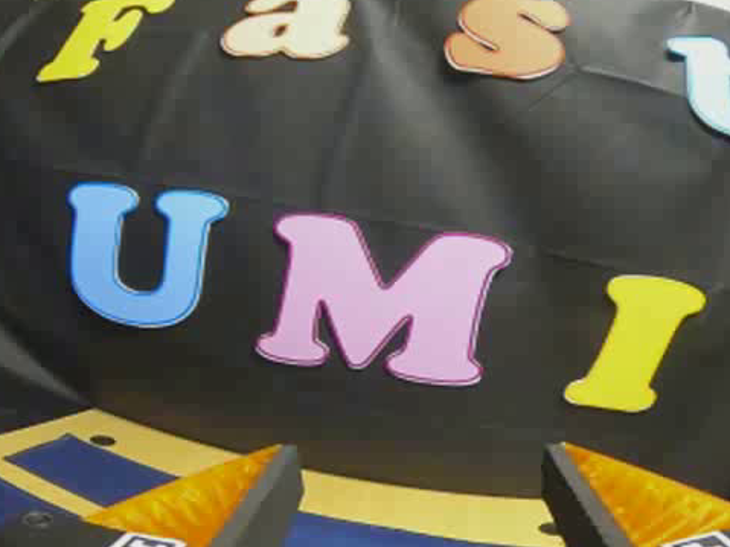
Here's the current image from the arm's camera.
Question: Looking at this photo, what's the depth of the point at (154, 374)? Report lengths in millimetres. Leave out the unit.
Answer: 759

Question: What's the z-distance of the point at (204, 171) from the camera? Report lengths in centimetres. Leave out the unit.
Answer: 69.8

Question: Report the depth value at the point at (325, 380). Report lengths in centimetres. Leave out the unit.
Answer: 69.9

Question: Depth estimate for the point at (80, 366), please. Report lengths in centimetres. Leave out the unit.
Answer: 78.7

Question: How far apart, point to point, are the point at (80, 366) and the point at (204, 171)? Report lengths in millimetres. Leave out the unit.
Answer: 524

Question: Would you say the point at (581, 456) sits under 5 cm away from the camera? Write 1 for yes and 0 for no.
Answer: 0

